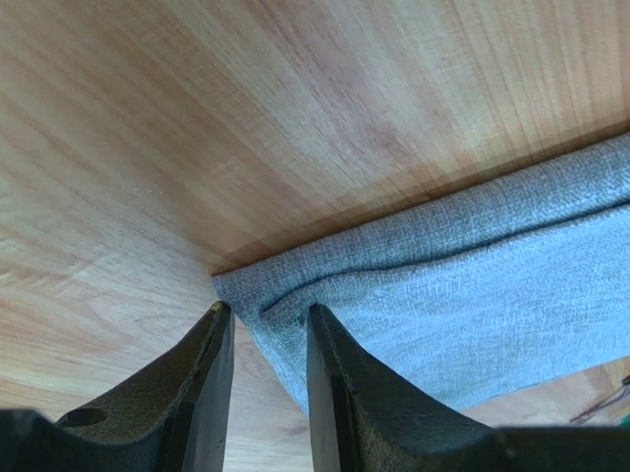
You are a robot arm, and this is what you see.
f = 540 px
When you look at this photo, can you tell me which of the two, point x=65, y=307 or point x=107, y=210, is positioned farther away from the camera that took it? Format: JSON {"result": "point x=65, y=307"}
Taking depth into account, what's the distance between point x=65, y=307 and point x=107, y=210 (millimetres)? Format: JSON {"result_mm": 40}
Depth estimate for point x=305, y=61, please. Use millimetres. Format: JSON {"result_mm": 96}
